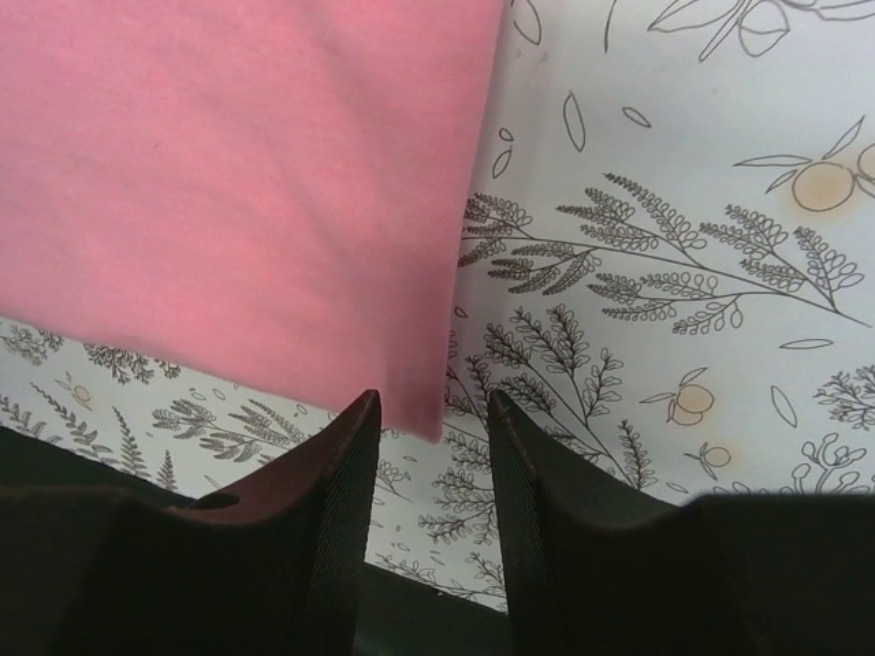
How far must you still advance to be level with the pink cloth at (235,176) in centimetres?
The pink cloth: 5.0 centimeters.
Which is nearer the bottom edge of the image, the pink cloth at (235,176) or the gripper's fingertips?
The gripper's fingertips are nearer the bottom of the image than the pink cloth at (235,176).
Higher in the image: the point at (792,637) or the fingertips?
The fingertips are higher in the image.
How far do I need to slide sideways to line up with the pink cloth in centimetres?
Should be 5.6 centimeters to the left.
